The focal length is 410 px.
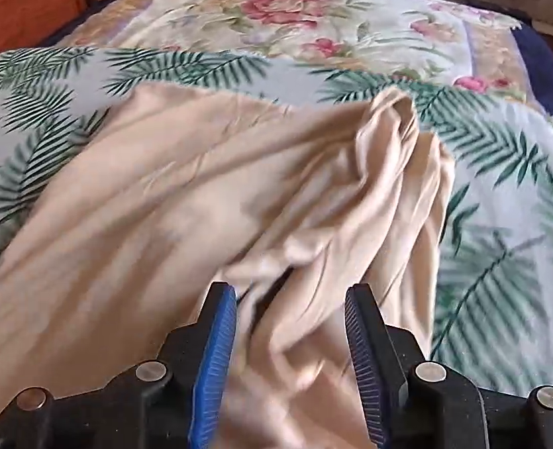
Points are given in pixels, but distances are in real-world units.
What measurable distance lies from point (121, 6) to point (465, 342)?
3.969ft

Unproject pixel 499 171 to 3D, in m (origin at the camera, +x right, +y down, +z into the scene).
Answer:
(0.129, -0.029, 0.212)

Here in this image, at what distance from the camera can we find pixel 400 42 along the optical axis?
2.832ft

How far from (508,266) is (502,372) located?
54mm

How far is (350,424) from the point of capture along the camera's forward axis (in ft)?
0.380

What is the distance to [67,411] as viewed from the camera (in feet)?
0.234

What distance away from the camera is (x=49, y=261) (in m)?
0.163

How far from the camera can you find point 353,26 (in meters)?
0.923

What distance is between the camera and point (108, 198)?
185 millimetres

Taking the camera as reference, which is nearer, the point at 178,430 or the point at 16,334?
the point at 178,430

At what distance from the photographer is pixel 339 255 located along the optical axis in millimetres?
147

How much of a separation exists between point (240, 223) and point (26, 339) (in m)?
0.104

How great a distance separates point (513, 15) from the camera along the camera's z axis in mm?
1443

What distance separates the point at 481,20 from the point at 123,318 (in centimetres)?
125.9

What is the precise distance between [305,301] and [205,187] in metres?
0.068

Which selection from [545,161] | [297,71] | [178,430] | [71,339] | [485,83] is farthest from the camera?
[485,83]

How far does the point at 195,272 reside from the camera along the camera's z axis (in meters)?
0.151

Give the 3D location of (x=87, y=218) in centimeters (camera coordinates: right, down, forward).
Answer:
(-8.6, -0.1, 17.4)

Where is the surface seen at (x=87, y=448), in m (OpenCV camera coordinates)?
(-0.038, 0.045, 0.067)

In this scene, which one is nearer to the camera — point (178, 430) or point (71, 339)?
point (178, 430)

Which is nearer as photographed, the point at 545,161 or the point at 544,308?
the point at 544,308

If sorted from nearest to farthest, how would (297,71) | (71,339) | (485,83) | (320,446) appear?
(320,446)
(71,339)
(297,71)
(485,83)

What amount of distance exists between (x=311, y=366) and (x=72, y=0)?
1.438 m
